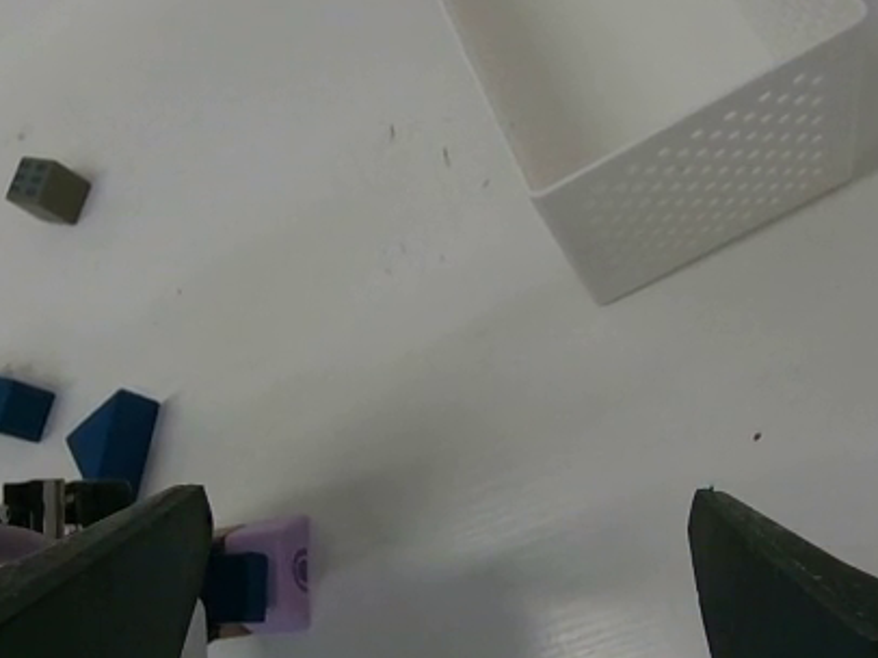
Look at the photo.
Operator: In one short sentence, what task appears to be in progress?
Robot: The gripper appears to be tidying small blocks, possibly into the container.
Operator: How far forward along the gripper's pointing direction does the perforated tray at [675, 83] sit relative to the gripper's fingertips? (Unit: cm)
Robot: 27.9 centimetres.
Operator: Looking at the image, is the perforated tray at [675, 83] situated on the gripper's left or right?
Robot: Right.
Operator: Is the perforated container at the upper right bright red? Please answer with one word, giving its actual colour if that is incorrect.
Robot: White
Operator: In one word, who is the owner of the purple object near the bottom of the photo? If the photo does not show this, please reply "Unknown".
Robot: Unknown
